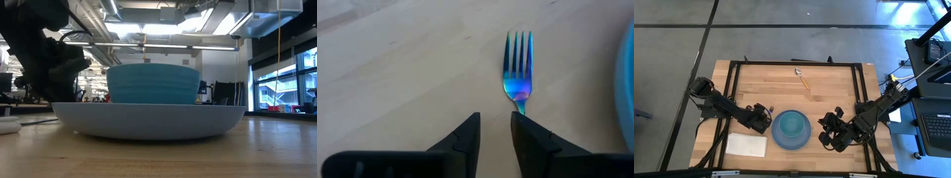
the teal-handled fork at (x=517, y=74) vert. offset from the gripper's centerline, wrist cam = 2.3 cm up
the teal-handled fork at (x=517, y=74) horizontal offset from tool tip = 2.2 cm to the right
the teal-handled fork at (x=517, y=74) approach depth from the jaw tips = 3.0 cm
